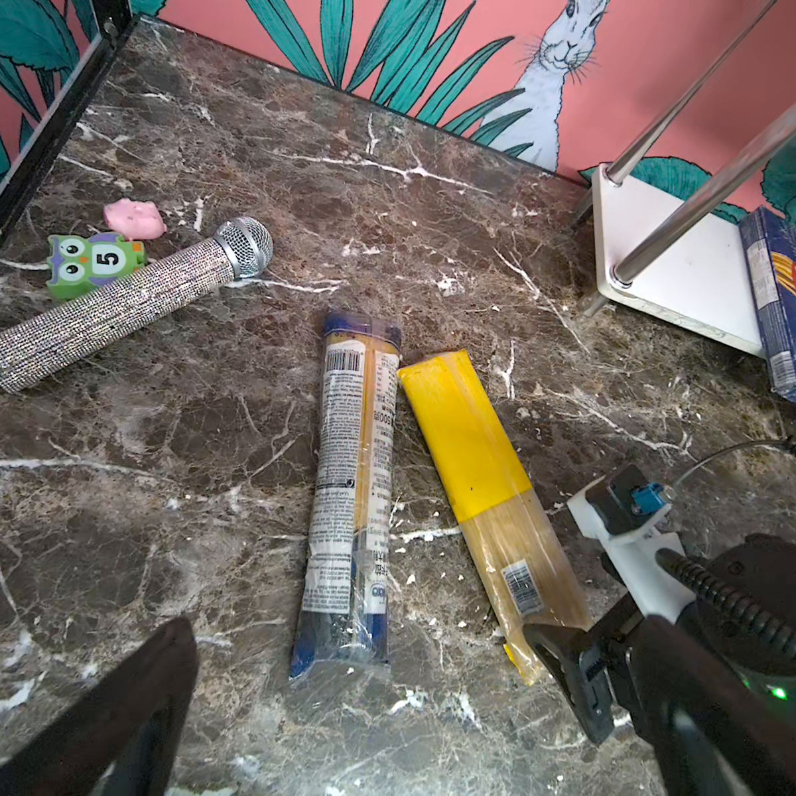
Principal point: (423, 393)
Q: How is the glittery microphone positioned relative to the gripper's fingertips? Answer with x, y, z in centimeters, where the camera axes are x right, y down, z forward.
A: (-26.7, -7.6, 22.6)
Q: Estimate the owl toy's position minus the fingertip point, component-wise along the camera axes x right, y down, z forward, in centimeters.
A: (-26.1, -15.1, 28.5)
